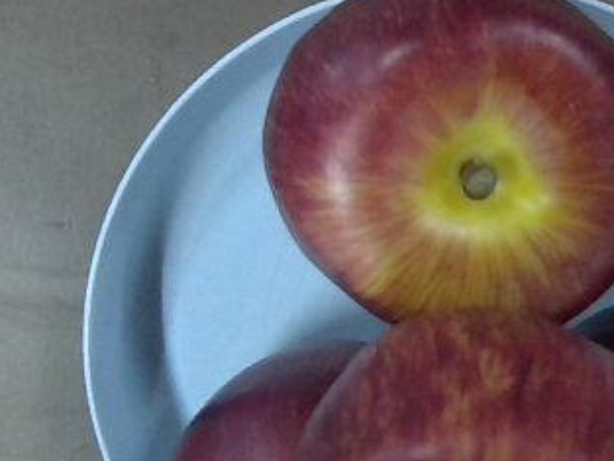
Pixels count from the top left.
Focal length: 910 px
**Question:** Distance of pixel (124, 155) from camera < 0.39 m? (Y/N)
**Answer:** Y.

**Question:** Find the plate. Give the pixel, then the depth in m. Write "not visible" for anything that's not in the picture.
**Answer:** (195, 287), 0.24 m

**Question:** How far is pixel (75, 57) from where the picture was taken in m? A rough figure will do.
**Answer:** Approx. 0.24 m.

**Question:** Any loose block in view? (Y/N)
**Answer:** N.

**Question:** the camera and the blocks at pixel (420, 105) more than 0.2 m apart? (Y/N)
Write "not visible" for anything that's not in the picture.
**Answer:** not visible

